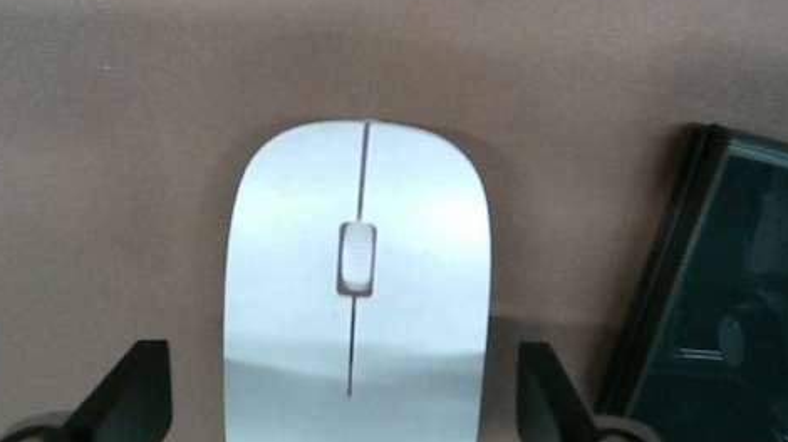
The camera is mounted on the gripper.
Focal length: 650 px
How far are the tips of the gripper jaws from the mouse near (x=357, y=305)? 4.4cm
